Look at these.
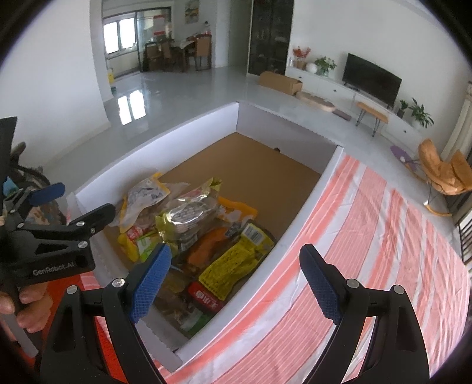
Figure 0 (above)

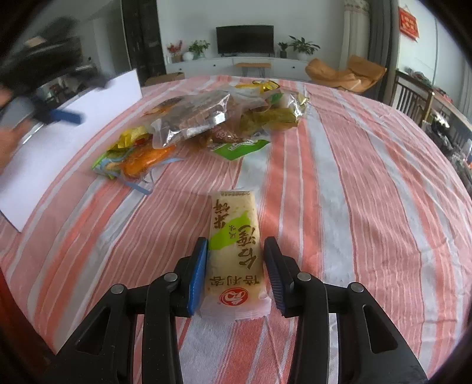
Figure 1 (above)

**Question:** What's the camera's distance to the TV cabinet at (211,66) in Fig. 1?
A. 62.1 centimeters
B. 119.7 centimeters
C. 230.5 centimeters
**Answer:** C. 230.5 centimeters

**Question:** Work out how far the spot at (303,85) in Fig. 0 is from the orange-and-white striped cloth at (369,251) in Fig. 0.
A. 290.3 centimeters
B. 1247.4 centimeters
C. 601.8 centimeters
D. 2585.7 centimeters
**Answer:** A. 290.3 centimeters

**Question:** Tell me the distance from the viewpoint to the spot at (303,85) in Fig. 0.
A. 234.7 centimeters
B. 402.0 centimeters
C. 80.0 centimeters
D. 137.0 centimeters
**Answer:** A. 234.7 centimeters

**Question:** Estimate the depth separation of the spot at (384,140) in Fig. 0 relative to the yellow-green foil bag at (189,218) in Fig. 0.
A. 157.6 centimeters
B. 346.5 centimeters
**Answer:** A. 157.6 centimeters

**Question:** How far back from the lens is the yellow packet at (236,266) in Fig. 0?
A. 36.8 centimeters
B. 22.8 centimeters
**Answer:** B. 22.8 centimeters

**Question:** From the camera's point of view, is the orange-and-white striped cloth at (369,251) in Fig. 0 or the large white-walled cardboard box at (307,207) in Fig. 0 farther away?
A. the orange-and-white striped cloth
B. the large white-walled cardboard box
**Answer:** A. the orange-and-white striped cloth

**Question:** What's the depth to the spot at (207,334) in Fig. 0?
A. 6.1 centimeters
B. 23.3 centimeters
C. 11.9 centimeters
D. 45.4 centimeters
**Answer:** C. 11.9 centimeters

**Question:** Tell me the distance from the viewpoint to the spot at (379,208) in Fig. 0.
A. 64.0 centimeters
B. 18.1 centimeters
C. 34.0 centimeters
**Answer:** C. 34.0 centimeters

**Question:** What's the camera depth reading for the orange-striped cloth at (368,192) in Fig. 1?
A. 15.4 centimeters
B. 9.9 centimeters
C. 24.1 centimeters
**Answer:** A. 15.4 centimeters

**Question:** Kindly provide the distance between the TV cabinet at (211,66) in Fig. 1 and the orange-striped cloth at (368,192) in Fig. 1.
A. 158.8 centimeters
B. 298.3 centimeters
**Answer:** B. 298.3 centimeters

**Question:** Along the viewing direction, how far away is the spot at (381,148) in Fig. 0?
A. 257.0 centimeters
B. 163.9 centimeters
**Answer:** B. 163.9 centimeters

